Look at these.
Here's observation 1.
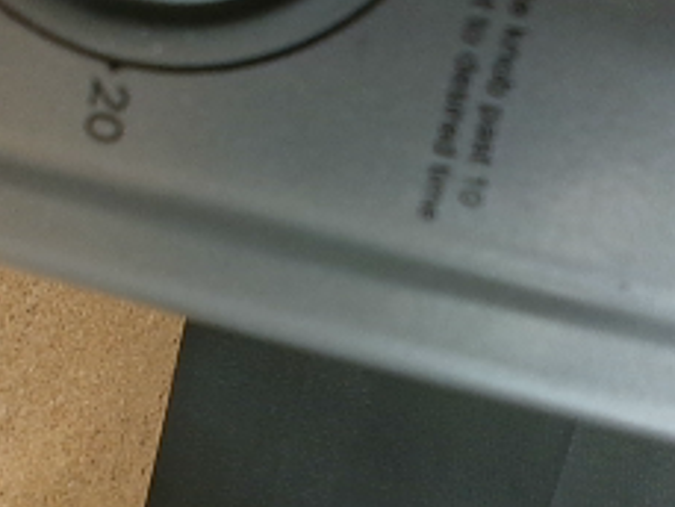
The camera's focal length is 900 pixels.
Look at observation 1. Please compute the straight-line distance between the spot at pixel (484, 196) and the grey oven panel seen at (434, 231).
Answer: Roughly 0.4 centimetres in a straight line.
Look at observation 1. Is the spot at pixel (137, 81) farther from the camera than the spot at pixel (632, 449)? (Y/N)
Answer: N
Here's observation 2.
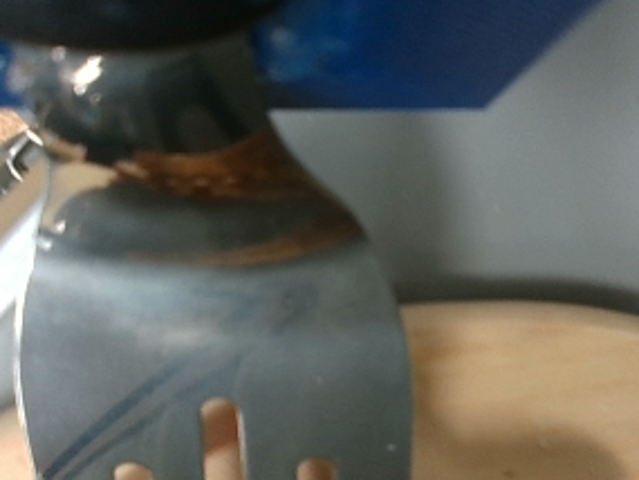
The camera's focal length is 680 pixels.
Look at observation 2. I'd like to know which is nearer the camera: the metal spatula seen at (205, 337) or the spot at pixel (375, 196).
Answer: The metal spatula seen at (205, 337) is the nearer one.
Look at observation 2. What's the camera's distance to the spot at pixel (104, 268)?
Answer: 8.0 centimetres.
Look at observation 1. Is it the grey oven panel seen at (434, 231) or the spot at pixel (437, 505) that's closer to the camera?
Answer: The grey oven panel seen at (434, 231) is closer to the camera.
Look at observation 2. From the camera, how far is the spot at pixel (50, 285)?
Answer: About 7.9 centimetres.
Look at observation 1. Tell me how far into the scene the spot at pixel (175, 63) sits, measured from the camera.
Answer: About 6.1 centimetres.
